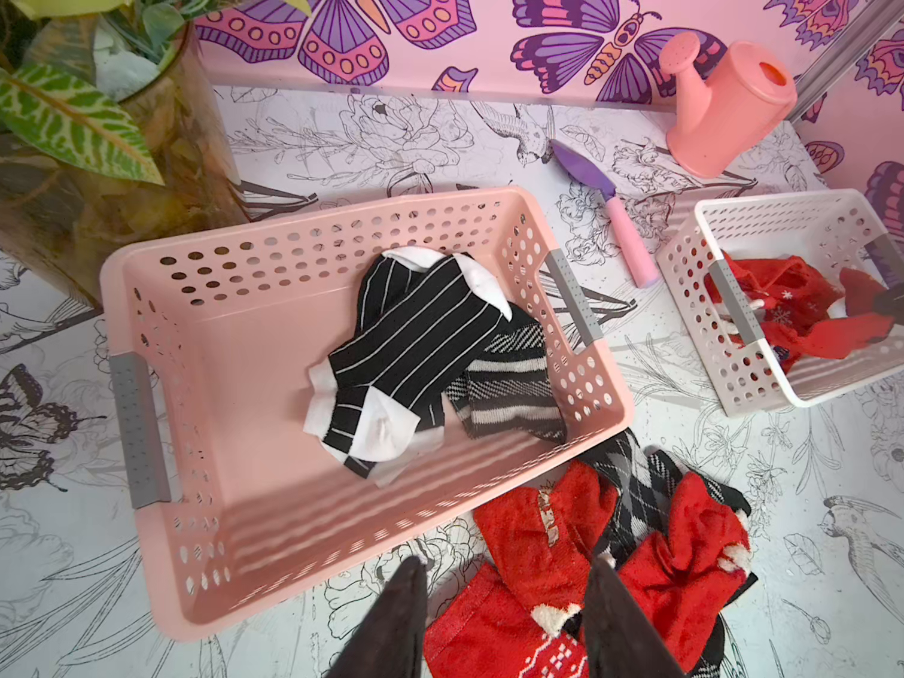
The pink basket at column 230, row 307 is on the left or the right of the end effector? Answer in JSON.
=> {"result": "left"}
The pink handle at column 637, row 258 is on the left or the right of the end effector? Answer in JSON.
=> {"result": "right"}
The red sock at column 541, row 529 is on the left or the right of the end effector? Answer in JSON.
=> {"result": "right"}
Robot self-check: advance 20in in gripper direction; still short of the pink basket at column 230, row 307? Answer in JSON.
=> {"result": false}
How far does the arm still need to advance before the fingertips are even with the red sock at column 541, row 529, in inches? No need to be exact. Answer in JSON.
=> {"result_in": 5}
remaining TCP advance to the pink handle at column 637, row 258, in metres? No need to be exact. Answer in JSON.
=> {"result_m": 0.38}
